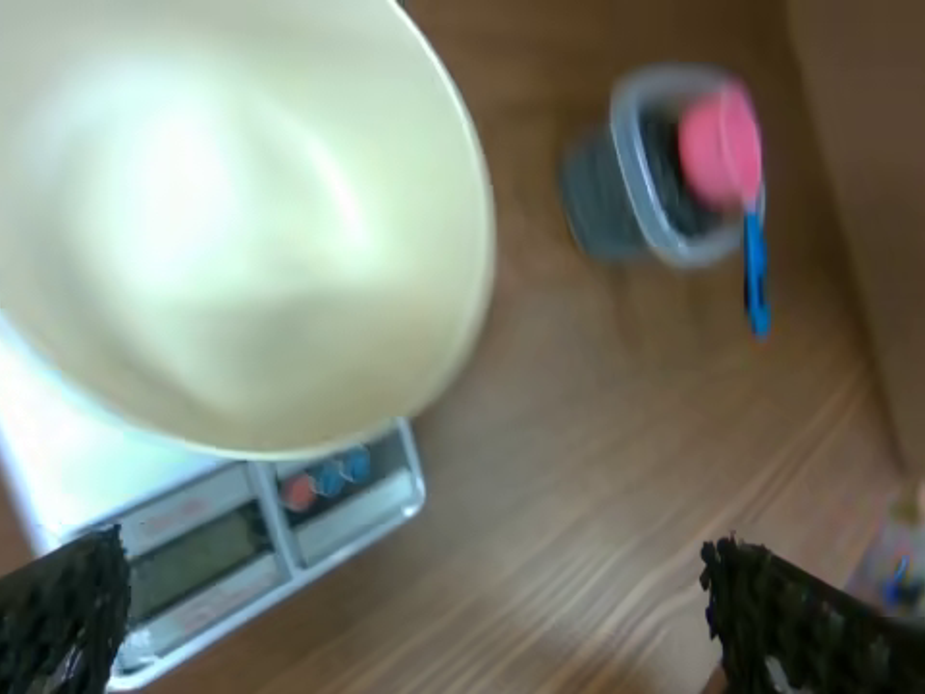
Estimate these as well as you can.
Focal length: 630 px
how to center the jaws on the pink scoop? left or right, up or down, how much
Answer:
right: 18.5 centimetres, up: 2.1 centimetres
Robot, is the white scale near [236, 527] under 30 centimetres from your finger tips? True or false?
Answer:
true
How much distance separates the camera from the pink scoop?
Answer:
approximately 39.7 centimetres
